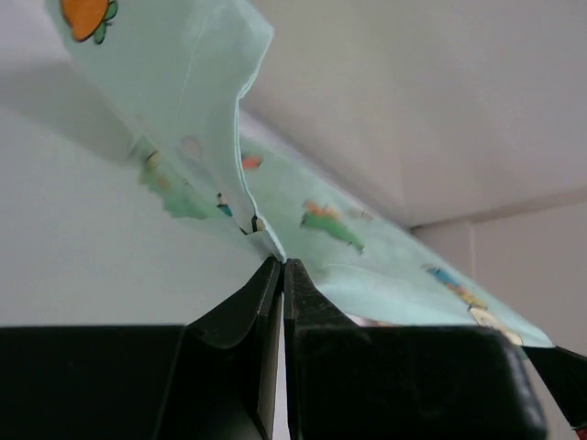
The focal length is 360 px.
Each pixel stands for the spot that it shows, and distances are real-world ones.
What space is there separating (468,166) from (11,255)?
716 millimetres

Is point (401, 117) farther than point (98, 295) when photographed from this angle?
Yes

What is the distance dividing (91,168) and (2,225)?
97 mm

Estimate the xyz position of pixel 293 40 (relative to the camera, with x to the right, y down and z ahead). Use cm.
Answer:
(-0.4, -23.6, 45.6)

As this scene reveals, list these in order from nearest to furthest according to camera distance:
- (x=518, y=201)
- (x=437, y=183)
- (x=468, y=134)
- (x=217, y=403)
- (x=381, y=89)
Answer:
(x=217, y=403), (x=381, y=89), (x=468, y=134), (x=437, y=183), (x=518, y=201)

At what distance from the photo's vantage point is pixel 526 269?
0.818 meters

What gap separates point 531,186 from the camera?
2.473ft

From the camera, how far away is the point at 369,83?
1.691 feet

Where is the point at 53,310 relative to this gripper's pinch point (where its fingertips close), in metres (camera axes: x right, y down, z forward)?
(-0.218, 0.062, 0.179)

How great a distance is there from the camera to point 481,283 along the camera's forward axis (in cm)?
87.2

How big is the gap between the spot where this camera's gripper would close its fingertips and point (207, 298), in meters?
0.292

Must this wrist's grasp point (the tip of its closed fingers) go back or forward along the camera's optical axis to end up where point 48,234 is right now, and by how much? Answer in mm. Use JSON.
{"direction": "forward", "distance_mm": 186}

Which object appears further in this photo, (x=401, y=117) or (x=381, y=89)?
(x=401, y=117)

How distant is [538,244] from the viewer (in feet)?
2.677

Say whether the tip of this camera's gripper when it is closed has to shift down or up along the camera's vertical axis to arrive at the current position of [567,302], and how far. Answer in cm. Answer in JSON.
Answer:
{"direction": "down", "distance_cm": 14.8}

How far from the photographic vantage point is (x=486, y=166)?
0.693 meters

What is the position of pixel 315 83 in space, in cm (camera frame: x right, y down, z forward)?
(2.8, -20.7, 52.4)

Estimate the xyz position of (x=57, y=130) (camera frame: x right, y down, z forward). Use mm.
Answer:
(-240, -95, 356)

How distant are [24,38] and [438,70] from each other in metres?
0.479

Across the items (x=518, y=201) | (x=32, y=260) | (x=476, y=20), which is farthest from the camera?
(x=518, y=201)

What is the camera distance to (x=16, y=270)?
0.313m

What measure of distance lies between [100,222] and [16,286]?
0.094 metres

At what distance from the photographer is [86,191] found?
1.208 feet

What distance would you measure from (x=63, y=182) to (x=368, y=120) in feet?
1.451

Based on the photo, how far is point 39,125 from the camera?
1.135 feet

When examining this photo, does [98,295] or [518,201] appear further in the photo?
[518,201]

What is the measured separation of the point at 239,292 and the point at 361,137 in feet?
1.900
